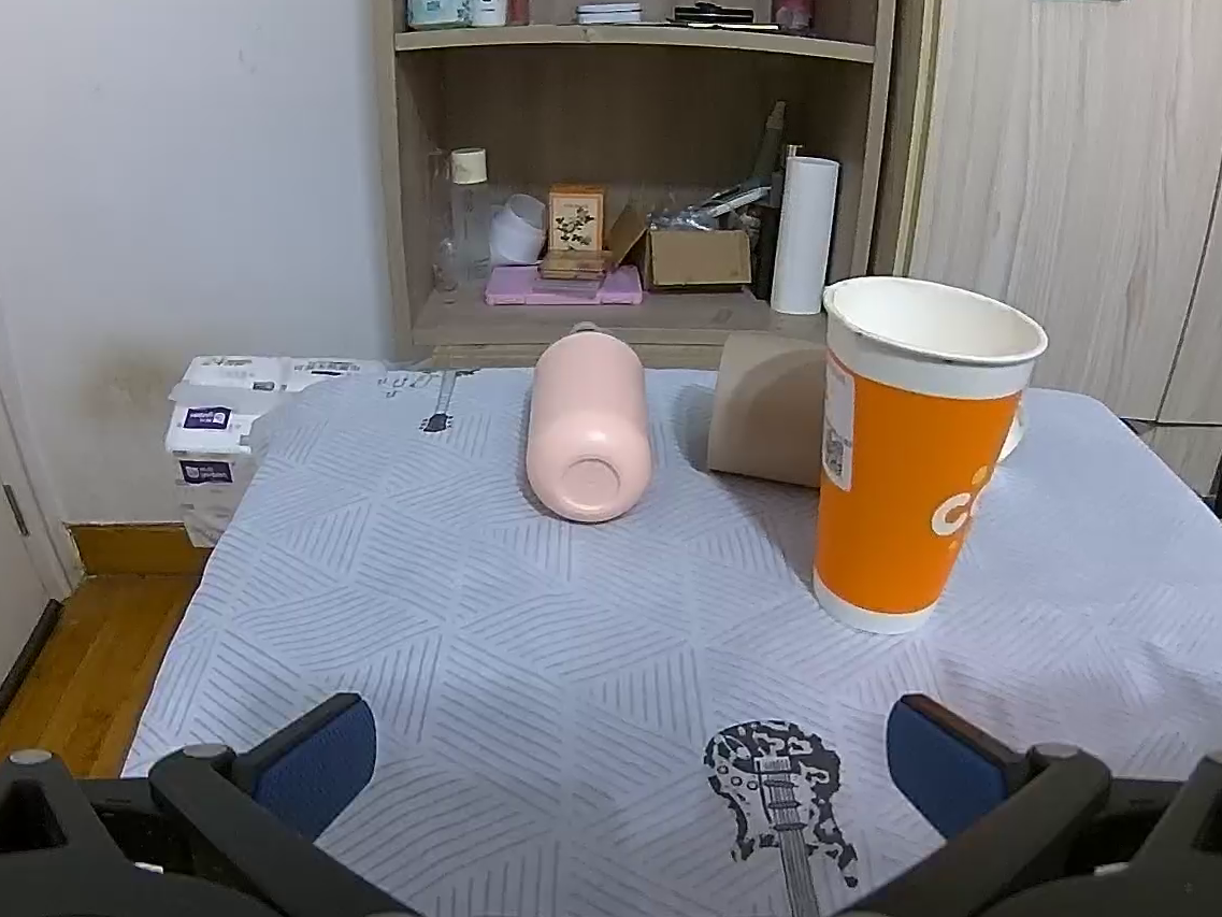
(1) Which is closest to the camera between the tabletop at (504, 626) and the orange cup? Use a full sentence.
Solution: Between the tabletop and the orange cup, the lens is nearest to the orange cup.
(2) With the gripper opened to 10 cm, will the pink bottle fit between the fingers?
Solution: Yep.
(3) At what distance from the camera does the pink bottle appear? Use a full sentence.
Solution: In this image, the depth of the pink bottle is roughly 36.2 cm.
